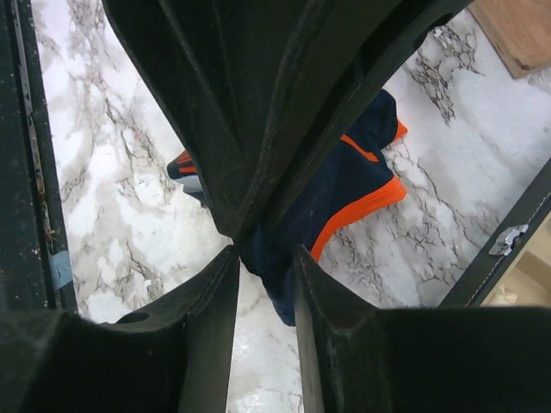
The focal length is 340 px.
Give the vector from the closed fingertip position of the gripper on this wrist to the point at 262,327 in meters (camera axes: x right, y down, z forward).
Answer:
(-0.008, 0.084, 0.145)

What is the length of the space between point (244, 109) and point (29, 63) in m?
0.41

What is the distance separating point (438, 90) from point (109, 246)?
34.1 centimetres

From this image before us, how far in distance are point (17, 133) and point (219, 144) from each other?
0.37 meters

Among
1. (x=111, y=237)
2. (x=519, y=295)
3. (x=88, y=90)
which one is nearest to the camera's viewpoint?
(x=519, y=295)

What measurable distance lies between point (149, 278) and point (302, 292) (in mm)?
253

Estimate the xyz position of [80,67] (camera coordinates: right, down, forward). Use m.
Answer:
(-0.211, -0.150, 0.357)

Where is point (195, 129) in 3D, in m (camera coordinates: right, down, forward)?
(-0.024, -0.023, 0.100)

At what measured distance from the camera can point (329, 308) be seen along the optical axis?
0.08 meters

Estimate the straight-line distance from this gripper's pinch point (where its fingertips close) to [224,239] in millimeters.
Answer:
167

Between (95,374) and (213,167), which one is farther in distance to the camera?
(213,167)

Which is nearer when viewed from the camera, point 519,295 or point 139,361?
point 139,361

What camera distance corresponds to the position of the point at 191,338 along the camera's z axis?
0.07 meters

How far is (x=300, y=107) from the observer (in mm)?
66

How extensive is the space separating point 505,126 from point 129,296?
0.37 meters

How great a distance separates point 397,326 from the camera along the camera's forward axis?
33 mm

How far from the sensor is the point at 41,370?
0.101 feet

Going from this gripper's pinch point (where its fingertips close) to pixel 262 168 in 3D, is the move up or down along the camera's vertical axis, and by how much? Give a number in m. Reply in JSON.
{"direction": "up", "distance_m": 0.029}

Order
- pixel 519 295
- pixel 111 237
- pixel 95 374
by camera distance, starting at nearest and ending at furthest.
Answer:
pixel 95 374, pixel 519 295, pixel 111 237

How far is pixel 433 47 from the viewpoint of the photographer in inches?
12.38

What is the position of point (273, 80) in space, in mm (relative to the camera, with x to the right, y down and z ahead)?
(-1, -26, 70)

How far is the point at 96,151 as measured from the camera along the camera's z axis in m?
0.34

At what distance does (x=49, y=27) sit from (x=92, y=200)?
0.679 feet

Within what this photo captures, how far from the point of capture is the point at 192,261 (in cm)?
31.0

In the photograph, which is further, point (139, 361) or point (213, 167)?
point (213, 167)

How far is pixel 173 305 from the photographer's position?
8.3 cm

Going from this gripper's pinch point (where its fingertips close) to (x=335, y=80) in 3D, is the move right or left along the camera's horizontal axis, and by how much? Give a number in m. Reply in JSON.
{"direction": "right", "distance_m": 0.017}
